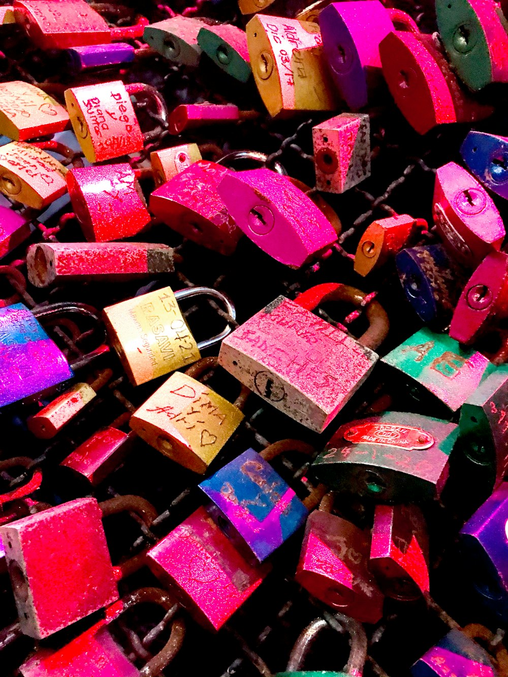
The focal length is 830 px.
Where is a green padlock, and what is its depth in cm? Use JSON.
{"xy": [436, 372], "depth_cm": 31.9}
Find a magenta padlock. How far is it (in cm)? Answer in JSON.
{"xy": [276, 215], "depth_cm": 33.7}
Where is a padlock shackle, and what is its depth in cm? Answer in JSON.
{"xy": [357, 302], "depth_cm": 35.8}
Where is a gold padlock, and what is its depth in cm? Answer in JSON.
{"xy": [157, 331], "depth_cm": 34.7}
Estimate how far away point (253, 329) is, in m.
0.327
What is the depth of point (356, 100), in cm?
37.2
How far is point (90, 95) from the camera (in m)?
0.392
